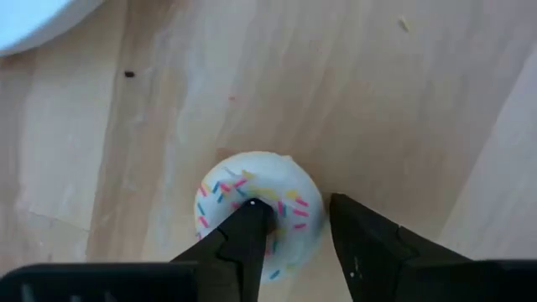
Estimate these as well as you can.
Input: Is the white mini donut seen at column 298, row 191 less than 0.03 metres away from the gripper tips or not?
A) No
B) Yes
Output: B
